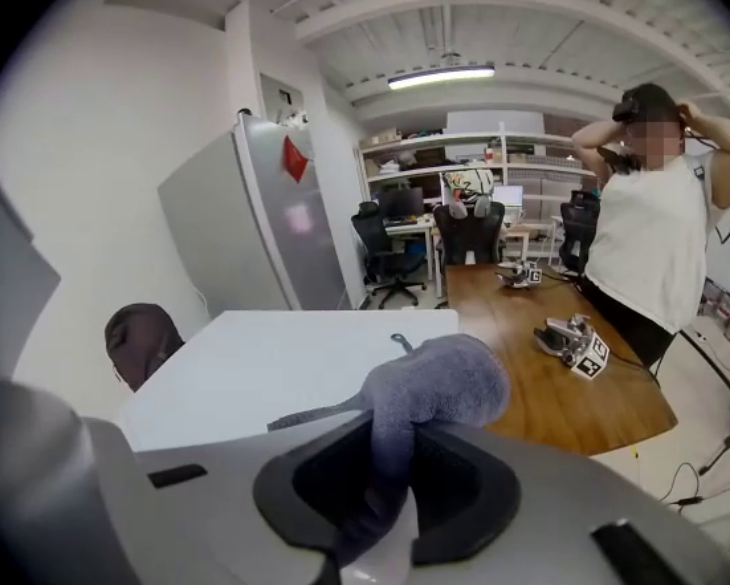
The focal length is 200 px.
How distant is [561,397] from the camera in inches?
11.29

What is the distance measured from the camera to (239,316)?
379 millimetres

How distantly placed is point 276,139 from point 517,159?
9.923ft

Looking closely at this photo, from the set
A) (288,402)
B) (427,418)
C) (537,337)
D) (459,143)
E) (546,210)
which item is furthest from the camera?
(546,210)

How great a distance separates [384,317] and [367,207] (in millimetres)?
2191

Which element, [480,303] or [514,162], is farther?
[514,162]

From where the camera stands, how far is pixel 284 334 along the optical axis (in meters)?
0.282

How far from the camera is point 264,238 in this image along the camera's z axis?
2.088 ft

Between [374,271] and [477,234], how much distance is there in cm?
116.7

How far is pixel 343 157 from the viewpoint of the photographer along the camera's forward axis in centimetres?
230.5

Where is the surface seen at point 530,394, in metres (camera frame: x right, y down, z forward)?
(0.375, 0.231, 0.328)

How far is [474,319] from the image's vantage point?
62.7 centimetres

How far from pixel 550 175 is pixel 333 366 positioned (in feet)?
15.463

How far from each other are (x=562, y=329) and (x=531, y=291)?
0.415 metres

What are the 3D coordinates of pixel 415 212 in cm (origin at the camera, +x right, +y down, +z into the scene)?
(67.5, -110.9, 261.1)

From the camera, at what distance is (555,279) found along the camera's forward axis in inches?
27.56

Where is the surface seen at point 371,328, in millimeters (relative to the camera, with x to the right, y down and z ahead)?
(8, 45, 250)

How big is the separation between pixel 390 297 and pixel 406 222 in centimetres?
108.8

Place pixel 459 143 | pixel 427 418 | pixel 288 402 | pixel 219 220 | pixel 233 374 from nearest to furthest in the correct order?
pixel 427 418 → pixel 288 402 → pixel 233 374 → pixel 219 220 → pixel 459 143

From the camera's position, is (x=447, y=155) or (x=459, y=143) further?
(x=447, y=155)

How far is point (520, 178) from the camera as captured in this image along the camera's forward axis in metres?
2.745

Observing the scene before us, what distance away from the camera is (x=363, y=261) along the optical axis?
8.450 ft

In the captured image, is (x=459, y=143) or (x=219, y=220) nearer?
(x=219, y=220)
